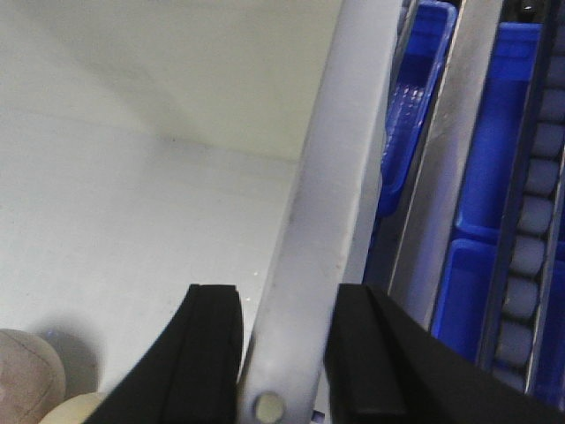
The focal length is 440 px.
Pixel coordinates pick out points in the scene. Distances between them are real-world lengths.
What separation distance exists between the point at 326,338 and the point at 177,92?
0.220 m

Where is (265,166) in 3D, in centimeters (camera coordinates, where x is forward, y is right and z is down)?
(34.1, -1.2, -2.5)

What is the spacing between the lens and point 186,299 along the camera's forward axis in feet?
0.346

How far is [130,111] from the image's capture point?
333mm

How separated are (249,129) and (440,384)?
0.249 metres

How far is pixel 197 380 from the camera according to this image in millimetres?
77

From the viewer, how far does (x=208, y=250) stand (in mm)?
325

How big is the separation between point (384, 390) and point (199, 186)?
282 mm

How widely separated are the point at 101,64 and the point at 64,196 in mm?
142

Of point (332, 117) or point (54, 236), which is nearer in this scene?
point (332, 117)

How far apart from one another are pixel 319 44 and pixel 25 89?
26.4 cm

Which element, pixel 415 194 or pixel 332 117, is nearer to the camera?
pixel 332 117

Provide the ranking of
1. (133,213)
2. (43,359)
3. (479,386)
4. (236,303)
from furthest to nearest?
(133,213) → (43,359) → (236,303) → (479,386)

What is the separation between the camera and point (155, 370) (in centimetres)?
8.0

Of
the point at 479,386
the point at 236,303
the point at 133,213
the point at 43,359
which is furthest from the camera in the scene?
the point at 133,213

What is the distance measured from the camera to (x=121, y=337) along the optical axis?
315 millimetres

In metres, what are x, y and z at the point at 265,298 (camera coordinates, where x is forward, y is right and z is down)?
(0.105, -0.004, 0.024)

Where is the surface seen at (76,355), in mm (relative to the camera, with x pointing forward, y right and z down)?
(318, -147, 113)

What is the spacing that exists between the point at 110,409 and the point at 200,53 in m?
0.194

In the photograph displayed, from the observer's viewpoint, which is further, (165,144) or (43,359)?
(165,144)

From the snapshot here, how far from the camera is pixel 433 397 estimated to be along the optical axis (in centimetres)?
6.8

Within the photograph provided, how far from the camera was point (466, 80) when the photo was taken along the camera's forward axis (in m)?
0.388

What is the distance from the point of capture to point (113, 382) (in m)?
0.303
